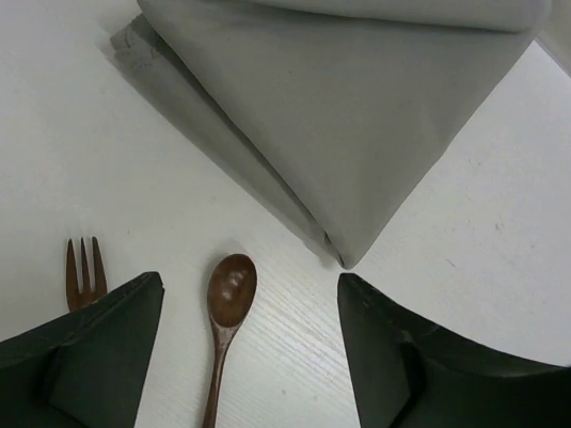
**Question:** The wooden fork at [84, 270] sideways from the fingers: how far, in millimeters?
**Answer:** That's 110 millimeters to the left.

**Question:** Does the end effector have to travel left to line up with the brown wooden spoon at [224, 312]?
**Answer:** Yes

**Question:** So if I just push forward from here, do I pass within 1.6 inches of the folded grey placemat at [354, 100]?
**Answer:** No

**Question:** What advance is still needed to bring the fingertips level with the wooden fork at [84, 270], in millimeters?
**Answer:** Looks like 64 millimeters.

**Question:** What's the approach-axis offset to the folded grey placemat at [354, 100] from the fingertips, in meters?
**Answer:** 0.207 meters from the fingertips.

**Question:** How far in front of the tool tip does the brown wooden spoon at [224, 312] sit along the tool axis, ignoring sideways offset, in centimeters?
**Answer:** 5.2 centimeters.

